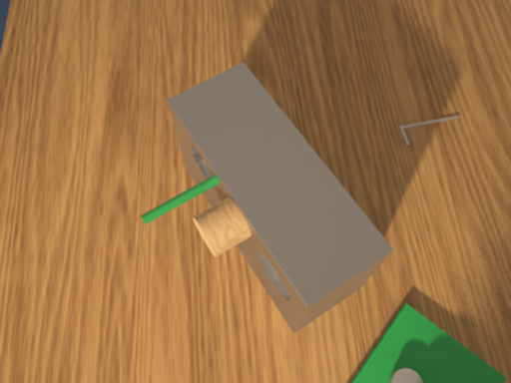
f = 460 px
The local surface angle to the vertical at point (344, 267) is 90°.
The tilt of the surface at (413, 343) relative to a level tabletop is 0°.
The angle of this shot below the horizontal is 65°.
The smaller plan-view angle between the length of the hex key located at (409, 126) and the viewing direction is 77°.
